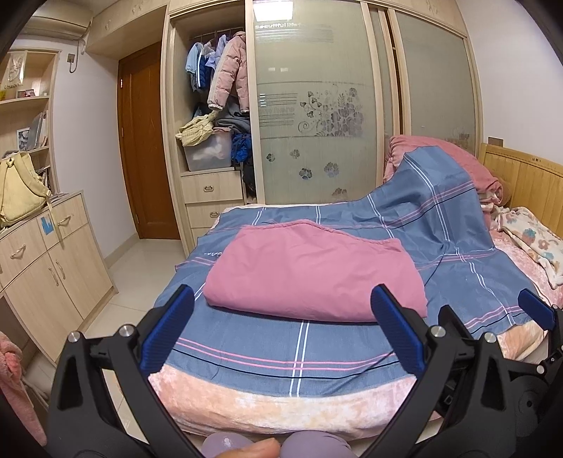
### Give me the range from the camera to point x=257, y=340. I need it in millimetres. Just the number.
412

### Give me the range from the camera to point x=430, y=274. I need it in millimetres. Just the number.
562

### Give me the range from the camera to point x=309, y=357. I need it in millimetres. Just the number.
368

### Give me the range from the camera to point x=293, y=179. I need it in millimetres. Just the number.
1321

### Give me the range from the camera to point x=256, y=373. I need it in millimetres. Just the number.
338

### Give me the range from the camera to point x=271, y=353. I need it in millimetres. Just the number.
383

